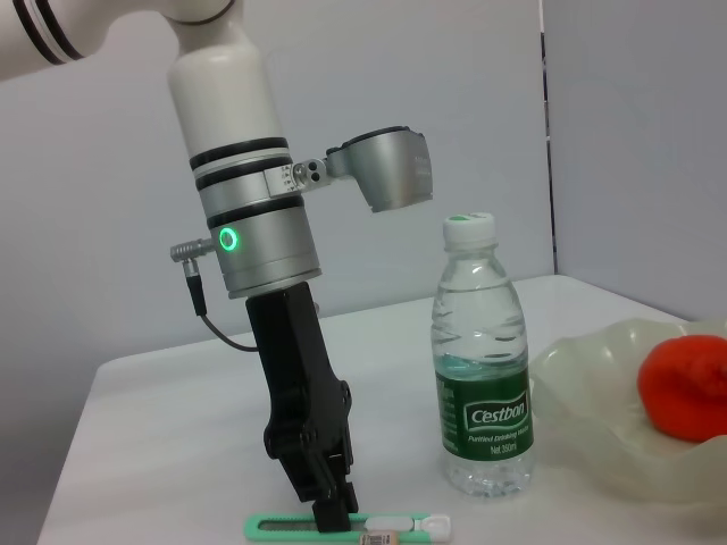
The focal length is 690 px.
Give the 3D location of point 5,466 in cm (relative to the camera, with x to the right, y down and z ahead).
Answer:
(-44.1, 23.1, 83.6)

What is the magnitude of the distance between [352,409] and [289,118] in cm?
39.1

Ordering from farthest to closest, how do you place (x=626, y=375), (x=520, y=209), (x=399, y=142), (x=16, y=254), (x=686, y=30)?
(x=520, y=209) → (x=16, y=254) → (x=686, y=30) → (x=626, y=375) → (x=399, y=142)

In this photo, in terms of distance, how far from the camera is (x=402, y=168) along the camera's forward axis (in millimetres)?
369

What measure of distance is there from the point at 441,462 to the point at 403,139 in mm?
246

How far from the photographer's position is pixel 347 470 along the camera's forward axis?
0.408m

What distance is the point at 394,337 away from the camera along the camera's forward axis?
77.3 centimetres

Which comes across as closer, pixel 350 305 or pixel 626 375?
pixel 626 375

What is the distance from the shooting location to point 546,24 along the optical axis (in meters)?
0.861

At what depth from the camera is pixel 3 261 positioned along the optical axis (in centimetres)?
78.4

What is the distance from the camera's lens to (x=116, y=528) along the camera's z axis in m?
0.464

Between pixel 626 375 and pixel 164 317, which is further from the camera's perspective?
pixel 164 317

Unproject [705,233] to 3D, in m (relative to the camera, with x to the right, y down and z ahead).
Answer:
(0.323, -0.039, 0.671)

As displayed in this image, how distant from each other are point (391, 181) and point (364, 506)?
22.0 cm

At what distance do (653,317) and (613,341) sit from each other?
0.221 metres

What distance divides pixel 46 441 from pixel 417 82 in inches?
24.76

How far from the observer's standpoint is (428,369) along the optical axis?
2.192 ft

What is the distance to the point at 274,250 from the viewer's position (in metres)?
0.374

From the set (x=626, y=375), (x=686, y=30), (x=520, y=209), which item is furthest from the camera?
(x=520, y=209)

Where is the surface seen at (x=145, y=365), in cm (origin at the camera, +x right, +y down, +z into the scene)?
(-25.3, 10.3, 77.9)

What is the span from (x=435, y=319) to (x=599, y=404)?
171 mm

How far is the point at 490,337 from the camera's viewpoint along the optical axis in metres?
0.418

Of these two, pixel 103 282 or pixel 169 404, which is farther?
pixel 103 282
